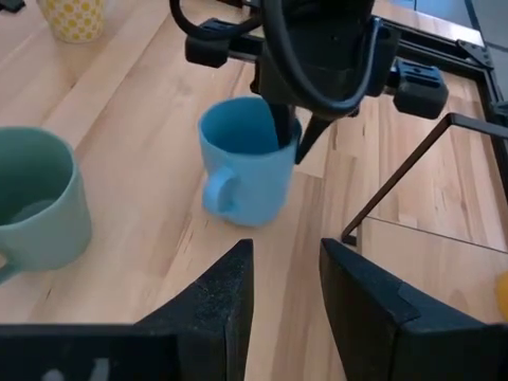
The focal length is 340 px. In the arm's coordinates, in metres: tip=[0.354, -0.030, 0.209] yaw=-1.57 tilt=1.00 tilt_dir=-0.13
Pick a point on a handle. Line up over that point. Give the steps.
Handle: at (219, 184)
Where the gripper would land: (219, 364)
Error right in the picture ≈ -0.019 m
Error up in the picture ≈ 0.115 m
Picture right, in the arm's axes = (cos(yaw), sin(yaw)) = (cos(-1.57), sin(-1.57)) = (0.001, -1.000)
Picture up, in the arm's axes = (-sin(yaw), cos(yaw)) = (1.000, 0.001)
Move = error right × picture right + error up × picture up = -0.019 × (0.001, -1.000) + 0.115 × (1.000, 0.001) = (0.115, 0.019) m
Target = tip + move = (0.354, -0.030) + (0.115, 0.019) = (0.469, -0.011) m
Distance to move = √(0.115² + 0.019²) = 0.117 m
Lined up before the move (within 0.02 m)? 0.117 ≥ 0.02, so no
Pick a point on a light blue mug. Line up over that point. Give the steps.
Light blue mug: at (250, 167)
Where the gripper would land: (219, 364)
Error right in the picture ≈ 0.004 m
Error up in the picture ≈ 0.130 m
Picture right, in the arm's axes = (cos(yaw), sin(yaw)) = (cos(-1.57), sin(-1.57)) = (0.001, -1.000)
Picture up, in the arm's axes = (-sin(yaw), cos(yaw)) = (1.000, 0.001)
Move = error right × picture right + error up × picture up = 0.004 × (0.001, -1.000) + 0.130 × (1.000, 0.001) = (0.130, -0.004) m
Target = tip + move = (0.354, -0.030) + (0.130, -0.004) = (0.484, -0.034) m
Distance to move = √(0.130² + (-0.004)²) = 0.130 m
Lined up before the move (within 0.02 m)? 0.130 ≥ 0.02, so no
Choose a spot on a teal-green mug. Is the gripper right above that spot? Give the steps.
Teal-green mug: at (4, 186)
Where the gripper would land: (219, 364)
Error right in the picture ≈ -0.193 m
Error up in the picture ≈ 0.117 m
Picture right, in the arm's axes = (cos(yaw), sin(yaw)) = (cos(-1.57), sin(-1.57)) = (0.001, -1.000)
Picture up, in the arm's axes = (-sin(yaw), cos(yaw)) = (1.000, 0.001)
Move = error right × picture right + error up × picture up = -0.193 × (0.001, -1.000) + 0.117 × (1.000, 0.001) = (0.117, 0.193) m
Target = tip + move = (0.354, -0.030) + (0.117, 0.193) = (0.471, 0.163) m
Distance to move = √(0.117² + 0.193²) = 0.226 m
Lined up (within 0.02 m)? 0.226 ≥ 0.02, so no
